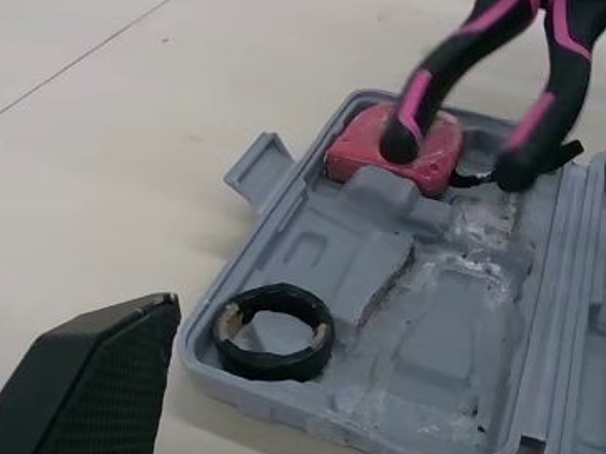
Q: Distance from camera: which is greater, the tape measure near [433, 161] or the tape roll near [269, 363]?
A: the tape measure
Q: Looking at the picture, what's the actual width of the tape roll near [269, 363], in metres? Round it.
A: about 0.04 m
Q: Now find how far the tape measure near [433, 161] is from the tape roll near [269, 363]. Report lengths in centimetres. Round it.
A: about 13 cm
